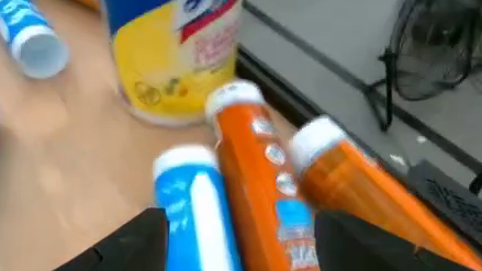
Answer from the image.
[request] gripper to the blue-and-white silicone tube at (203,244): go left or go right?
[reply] Left
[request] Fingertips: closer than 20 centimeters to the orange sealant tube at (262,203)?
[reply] Yes
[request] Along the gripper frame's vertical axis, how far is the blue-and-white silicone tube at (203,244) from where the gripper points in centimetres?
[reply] Down 5.7 centimeters
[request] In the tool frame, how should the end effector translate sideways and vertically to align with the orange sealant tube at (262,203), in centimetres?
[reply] Right 2.2 centimeters, down 4.5 centimeters
